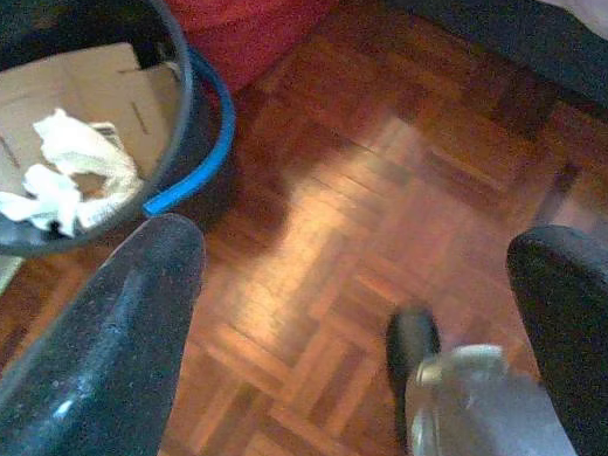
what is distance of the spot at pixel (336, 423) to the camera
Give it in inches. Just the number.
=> 26
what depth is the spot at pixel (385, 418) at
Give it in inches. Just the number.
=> 25
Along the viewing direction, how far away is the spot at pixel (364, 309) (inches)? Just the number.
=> 26
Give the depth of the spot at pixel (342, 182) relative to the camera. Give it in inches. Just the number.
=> 28
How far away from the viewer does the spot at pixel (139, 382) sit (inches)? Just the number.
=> 3
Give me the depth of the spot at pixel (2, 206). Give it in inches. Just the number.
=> 21
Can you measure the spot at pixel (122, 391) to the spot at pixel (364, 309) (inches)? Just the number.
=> 24
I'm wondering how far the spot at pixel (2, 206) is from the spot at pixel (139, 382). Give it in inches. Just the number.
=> 22
